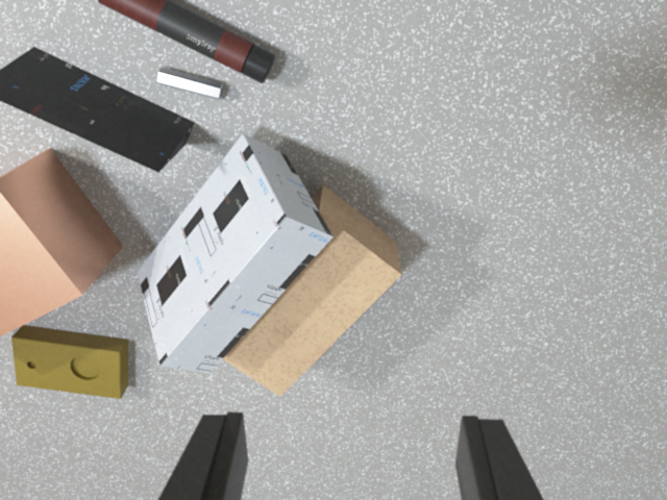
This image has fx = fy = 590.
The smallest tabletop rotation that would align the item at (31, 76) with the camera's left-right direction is 26 deg.
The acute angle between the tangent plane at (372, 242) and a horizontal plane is 90 deg.
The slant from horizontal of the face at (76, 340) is 90 deg.
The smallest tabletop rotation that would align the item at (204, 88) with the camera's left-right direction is 15 deg.
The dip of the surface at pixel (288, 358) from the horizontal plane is 0 deg.
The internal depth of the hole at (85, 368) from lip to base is 0.3 cm.
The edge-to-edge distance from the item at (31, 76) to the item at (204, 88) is 1.3 cm.
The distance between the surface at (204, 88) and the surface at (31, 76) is 8.6 cm.
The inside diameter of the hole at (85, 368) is 2.0 cm.
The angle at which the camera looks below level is 65 deg.
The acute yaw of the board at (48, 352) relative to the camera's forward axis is 86 deg.
